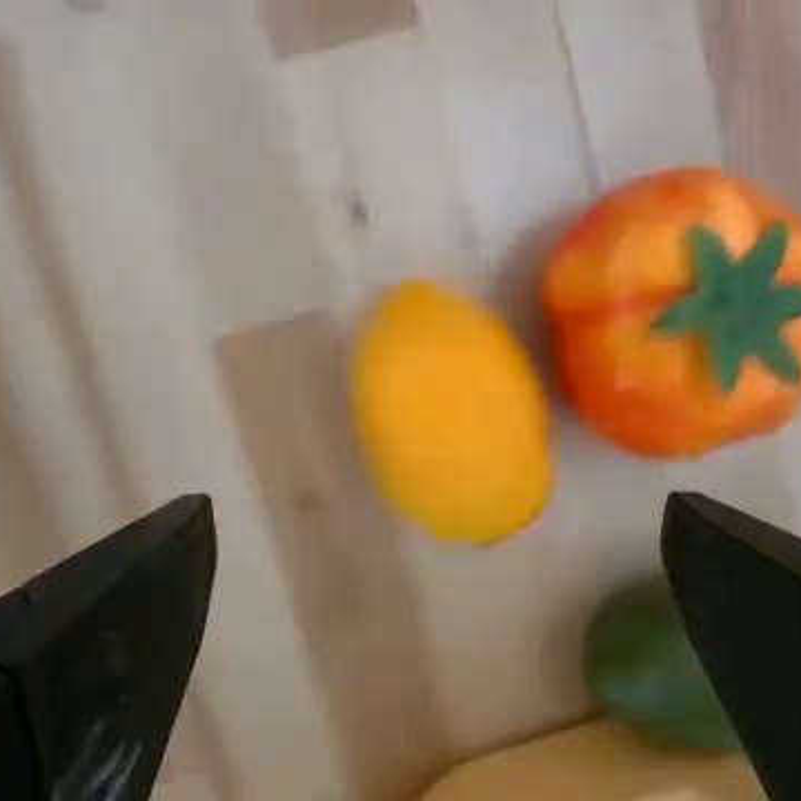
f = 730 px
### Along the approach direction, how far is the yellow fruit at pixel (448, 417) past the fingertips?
7.8 centimetres

